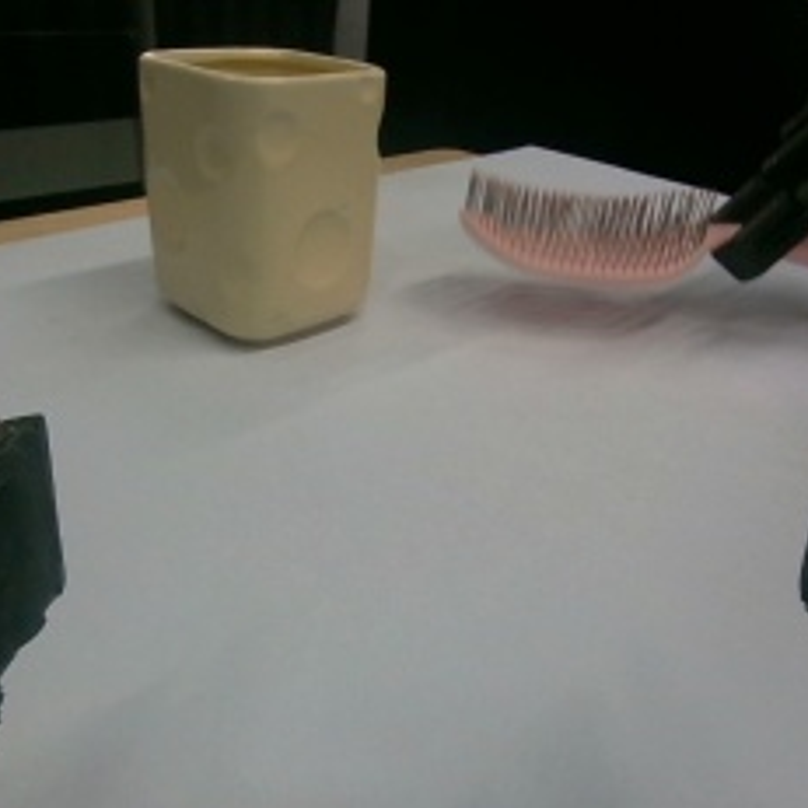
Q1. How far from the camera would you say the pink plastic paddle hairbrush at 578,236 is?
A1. 14.0 inches, roughly.

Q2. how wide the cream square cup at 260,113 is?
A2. 3.8 inches wide.

